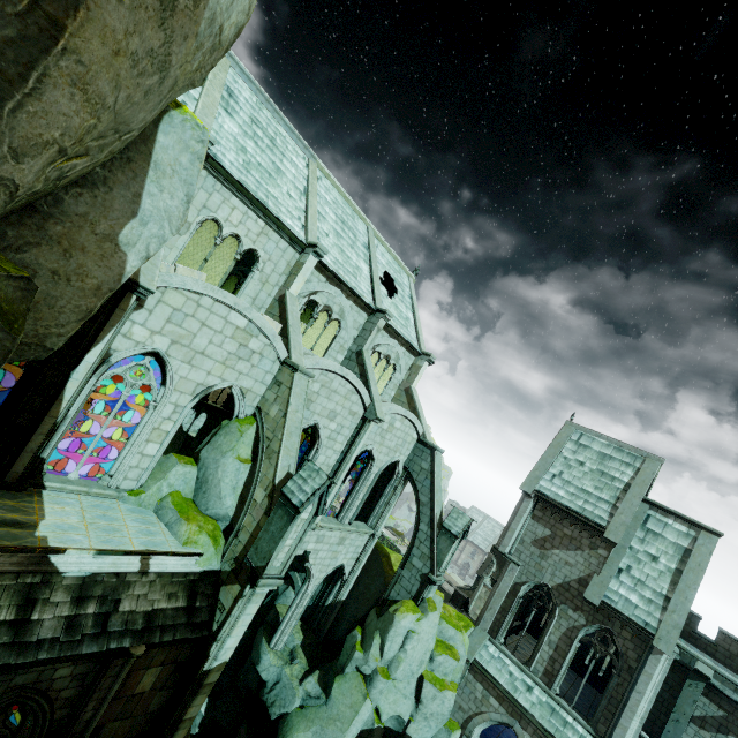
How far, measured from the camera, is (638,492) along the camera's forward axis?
2078 centimetres

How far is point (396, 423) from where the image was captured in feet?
68.9

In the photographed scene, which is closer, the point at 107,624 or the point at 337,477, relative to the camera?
the point at 107,624

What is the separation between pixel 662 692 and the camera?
748 inches

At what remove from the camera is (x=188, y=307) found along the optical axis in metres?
11.5

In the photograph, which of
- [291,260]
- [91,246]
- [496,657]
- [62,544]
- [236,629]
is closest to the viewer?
[91,246]

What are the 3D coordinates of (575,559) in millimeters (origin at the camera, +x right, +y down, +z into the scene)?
(11578, 10675, 20641)

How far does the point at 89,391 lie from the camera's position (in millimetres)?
10602

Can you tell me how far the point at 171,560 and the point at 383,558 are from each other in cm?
1516

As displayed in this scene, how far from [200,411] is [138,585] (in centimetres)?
2141

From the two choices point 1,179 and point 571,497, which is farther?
point 571,497

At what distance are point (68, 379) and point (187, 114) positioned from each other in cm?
733

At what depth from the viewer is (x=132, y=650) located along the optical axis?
9.25m

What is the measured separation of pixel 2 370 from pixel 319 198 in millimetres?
20616

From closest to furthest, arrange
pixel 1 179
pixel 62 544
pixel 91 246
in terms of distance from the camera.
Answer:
1. pixel 1 179
2. pixel 91 246
3. pixel 62 544

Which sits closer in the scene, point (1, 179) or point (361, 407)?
point (1, 179)

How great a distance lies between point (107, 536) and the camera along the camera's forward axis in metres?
9.92

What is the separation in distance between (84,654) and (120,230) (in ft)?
31.7

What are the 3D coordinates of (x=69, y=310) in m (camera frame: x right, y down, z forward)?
(-5.16, -1.00, 6.36)

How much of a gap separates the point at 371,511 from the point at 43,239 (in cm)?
2090

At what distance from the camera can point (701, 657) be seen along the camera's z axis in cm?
1850

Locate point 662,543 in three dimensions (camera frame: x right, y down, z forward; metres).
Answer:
(15.97, 9.51, 20.08)

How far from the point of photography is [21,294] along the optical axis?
15.2 feet
